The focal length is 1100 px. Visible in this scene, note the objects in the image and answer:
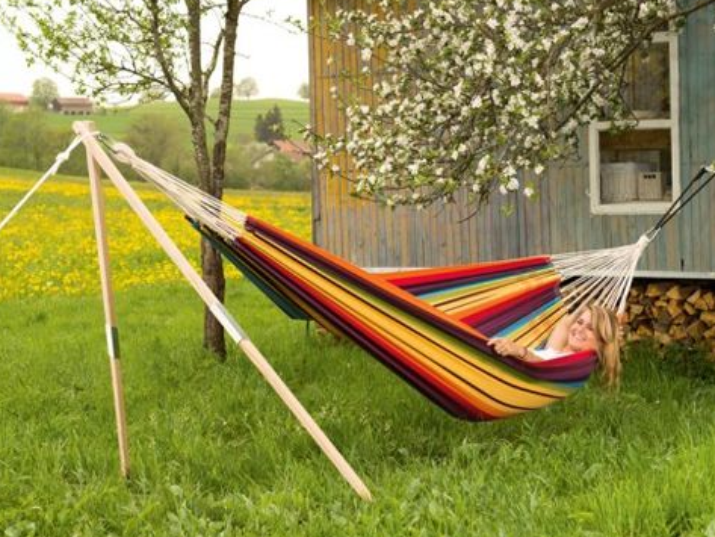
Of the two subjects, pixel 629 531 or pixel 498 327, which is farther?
pixel 498 327

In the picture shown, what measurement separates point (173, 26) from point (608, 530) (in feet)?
17.8

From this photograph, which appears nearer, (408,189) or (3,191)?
(408,189)

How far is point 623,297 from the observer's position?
6854 millimetres

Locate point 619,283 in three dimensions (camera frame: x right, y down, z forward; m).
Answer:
(1.62, 0.09, 6.93)

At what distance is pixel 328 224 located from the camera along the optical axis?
9.67 meters

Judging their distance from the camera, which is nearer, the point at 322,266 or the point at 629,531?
the point at 629,531

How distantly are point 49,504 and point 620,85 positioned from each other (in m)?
4.81

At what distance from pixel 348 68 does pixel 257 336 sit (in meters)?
2.46

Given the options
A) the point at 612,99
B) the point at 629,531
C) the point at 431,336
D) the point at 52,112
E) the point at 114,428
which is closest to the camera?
the point at 629,531

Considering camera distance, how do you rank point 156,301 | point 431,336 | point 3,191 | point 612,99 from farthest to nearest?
point 3,191 → point 156,301 → point 612,99 → point 431,336

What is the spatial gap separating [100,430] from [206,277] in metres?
2.51

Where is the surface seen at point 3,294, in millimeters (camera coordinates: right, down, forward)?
(-4191, 305, 12878)

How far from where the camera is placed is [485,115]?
691 centimetres

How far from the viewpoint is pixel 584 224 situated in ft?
28.3

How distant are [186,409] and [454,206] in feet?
11.4

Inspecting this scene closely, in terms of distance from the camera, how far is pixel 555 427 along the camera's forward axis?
19.2ft

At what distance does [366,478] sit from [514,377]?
0.85 meters

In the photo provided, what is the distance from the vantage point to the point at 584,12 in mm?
6686

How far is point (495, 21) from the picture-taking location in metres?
6.53

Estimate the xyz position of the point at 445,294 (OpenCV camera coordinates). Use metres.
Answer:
(0.51, 0.15, 6.44)

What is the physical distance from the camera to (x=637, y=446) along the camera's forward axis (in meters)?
5.12

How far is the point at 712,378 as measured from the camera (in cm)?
807
